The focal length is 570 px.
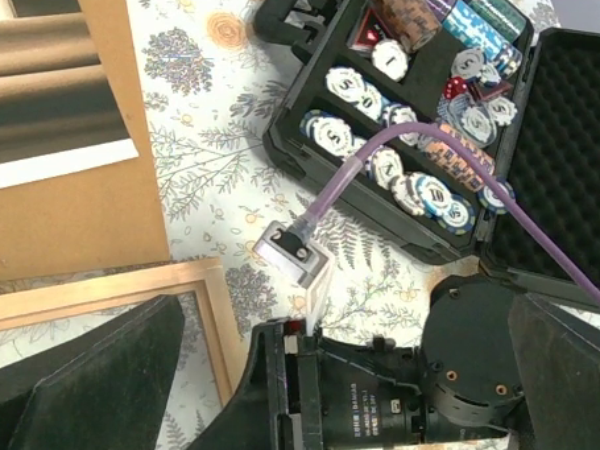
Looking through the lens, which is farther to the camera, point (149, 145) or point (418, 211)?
point (418, 211)

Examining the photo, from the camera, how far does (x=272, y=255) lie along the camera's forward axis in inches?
12.89

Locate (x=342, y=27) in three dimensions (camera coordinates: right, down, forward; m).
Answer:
(0.039, -0.177, 0.507)

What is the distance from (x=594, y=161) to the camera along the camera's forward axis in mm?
539

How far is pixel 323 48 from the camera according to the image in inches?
19.33

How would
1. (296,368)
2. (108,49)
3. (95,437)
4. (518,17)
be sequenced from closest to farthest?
1. (95,437)
2. (296,368)
3. (108,49)
4. (518,17)

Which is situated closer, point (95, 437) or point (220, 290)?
point (95, 437)

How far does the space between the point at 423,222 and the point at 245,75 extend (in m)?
0.204

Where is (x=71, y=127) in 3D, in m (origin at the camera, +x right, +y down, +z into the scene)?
(-0.164, -0.071, 0.430)

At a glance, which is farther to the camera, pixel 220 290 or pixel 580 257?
pixel 580 257

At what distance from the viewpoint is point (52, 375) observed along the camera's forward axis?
3.65 inches

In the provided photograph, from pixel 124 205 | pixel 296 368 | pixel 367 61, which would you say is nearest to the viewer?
pixel 296 368

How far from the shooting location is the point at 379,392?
307 millimetres

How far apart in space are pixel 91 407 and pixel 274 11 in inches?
18.86

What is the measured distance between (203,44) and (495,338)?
0.373 m

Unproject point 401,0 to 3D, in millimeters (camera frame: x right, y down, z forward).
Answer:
(94, -204, 511)

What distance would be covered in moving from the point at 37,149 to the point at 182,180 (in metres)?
0.102

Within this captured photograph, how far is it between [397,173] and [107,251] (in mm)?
242

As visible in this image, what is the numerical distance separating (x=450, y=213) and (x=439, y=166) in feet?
0.145

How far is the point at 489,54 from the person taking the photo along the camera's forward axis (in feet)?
1.878

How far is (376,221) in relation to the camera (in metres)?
0.497

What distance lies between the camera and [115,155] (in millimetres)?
437

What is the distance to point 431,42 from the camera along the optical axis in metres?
0.552
